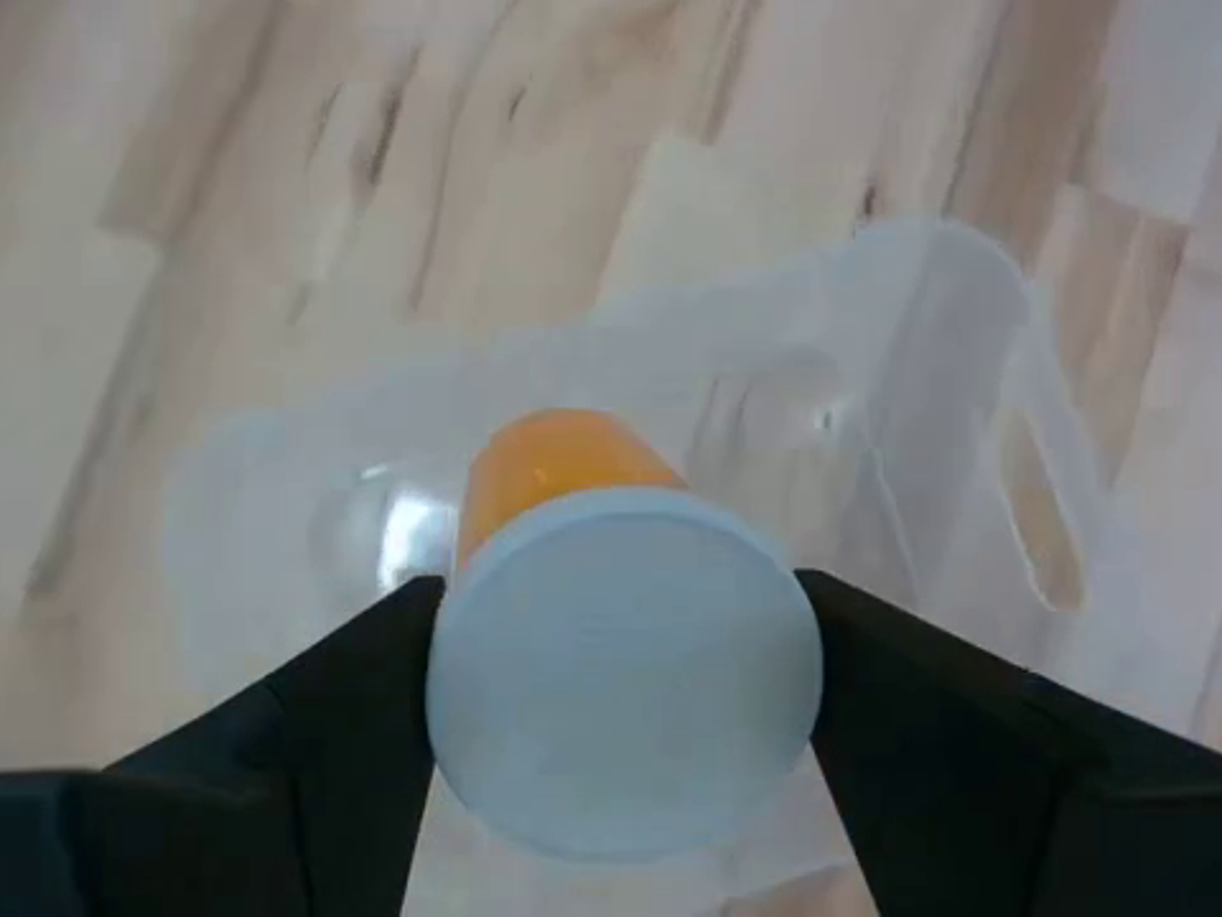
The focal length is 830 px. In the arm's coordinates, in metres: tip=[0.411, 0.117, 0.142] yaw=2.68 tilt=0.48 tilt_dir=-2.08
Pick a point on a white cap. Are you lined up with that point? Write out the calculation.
White cap: pixel (627, 658)
Going straight down, the gripper lands at: (613, 610)
Offset right in the picture ~ 0.000 m
Offset up in the picture ~ -0.004 m
Picture right, in the arm's axes = (cos(yaw), sin(yaw)) = (cos(2.68), sin(2.68)) = (-0.895, 0.445)
Picture up, in the arm's axes = (-sin(yaw), cos(yaw)) = (-0.445, -0.895)
Move = offset right * picture right + offset up * picture up = 0.000 * (-0.895, 0.445) + (-0.004) * (-0.445, -0.895) = (0.002, 0.004) m
Goal = tip + move = (0.411, 0.117) + (0.002, 0.004) = (0.413, 0.121) m
Distance to move = sqrt(0.002**2 + 0.004**2) = 0.004 m
Lined up (within 0.02 m)? 0.004 < 0.02, so yes
